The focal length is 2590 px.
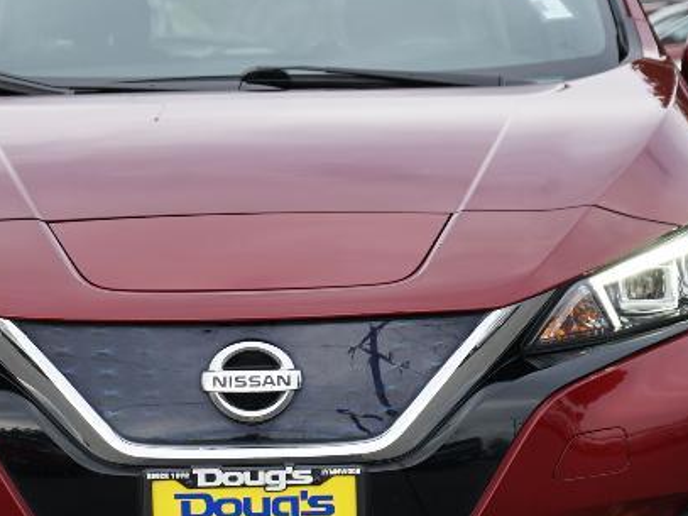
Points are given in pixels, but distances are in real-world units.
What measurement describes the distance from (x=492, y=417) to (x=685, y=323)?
41 cm

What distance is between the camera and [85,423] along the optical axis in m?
3.86

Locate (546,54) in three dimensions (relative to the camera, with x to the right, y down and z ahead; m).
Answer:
(0.40, -0.40, 5.21)

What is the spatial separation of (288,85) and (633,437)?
1293 millimetres

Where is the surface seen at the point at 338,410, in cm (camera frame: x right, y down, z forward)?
(-1, 23, 389)

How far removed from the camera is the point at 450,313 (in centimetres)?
398

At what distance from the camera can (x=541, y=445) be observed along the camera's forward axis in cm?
394

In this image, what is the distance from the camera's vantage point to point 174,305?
155 inches

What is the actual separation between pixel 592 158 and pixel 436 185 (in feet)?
0.98

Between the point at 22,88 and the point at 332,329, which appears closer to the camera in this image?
the point at 332,329

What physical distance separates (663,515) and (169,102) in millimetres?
1276

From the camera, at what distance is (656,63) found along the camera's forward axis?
5.15 meters

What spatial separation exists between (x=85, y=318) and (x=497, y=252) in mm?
658

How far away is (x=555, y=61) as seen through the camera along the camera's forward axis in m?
5.15

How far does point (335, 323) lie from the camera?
13.0 feet

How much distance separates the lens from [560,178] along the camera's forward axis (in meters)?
4.31

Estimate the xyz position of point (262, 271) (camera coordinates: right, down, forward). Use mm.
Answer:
(-126, 21, 4015)

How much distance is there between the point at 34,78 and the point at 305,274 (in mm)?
1224

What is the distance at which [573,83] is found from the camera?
4922 mm
